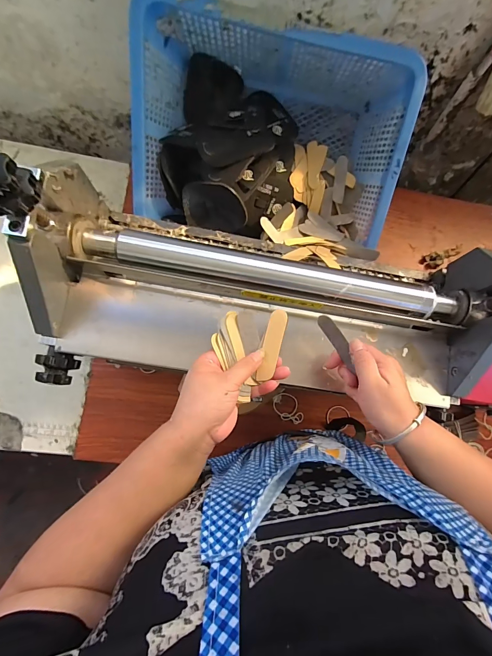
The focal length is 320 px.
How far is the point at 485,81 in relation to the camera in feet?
1.630

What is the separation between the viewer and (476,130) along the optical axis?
653 millimetres

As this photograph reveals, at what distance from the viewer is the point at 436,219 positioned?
2.239 ft

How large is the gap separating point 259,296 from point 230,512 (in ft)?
0.779

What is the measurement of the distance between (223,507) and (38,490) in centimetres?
143.0

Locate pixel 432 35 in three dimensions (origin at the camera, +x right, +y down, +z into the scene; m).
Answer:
(0.282, -0.432, 0.494)

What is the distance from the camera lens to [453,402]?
15.95 inches

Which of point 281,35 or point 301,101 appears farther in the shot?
point 301,101

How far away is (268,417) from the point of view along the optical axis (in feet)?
1.886

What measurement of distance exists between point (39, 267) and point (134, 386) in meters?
0.284

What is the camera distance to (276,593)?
6.54 inches

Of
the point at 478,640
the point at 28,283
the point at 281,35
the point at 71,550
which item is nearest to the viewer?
the point at 478,640

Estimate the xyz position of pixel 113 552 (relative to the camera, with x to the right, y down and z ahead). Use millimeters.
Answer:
(-117, 202, 279)

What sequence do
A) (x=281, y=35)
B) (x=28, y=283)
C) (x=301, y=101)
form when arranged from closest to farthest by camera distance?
(x=28, y=283)
(x=281, y=35)
(x=301, y=101)

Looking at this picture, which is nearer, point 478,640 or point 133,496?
point 478,640

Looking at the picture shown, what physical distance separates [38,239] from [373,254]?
17.89 inches

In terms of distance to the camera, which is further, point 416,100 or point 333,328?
point 416,100

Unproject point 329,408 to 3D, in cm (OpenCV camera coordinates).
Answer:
(16.3, 15.7, 58.4)

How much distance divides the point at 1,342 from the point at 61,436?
0.640 feet

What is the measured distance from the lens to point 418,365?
0.410 metres

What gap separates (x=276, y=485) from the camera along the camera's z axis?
25.0 centimetres

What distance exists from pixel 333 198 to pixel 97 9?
1.407 feet

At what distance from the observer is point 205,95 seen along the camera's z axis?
0.564 meters
